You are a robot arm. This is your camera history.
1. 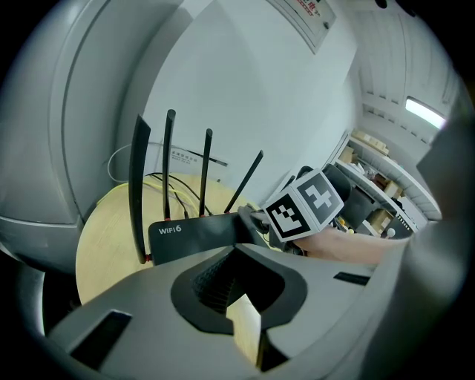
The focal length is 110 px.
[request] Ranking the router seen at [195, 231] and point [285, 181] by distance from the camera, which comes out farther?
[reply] point [285, 181]
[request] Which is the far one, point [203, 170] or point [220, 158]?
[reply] point [220, 158]
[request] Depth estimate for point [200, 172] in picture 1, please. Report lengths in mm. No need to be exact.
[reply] roughly 494 mm
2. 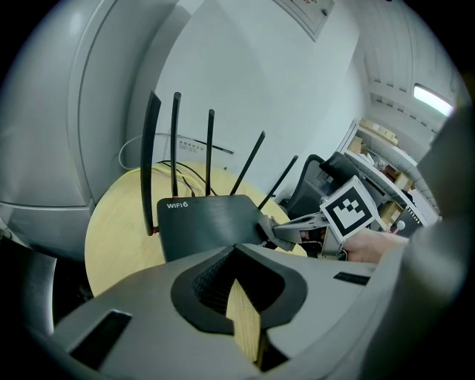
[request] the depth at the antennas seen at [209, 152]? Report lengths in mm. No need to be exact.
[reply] roughly 212 mm
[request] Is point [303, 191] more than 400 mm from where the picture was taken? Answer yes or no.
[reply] yes
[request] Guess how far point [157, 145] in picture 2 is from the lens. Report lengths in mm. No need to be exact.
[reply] roughly 408 mm
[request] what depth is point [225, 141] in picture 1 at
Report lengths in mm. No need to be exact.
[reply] roughly 485 mm
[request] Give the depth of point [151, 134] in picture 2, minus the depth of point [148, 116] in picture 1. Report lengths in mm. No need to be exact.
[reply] -206 mm
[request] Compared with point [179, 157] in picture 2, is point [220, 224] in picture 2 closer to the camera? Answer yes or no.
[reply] yes
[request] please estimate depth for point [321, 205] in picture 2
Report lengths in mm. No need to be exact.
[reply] roughly 141 mm
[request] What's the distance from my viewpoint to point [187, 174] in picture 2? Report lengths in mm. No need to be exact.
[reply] roughly 377 mm
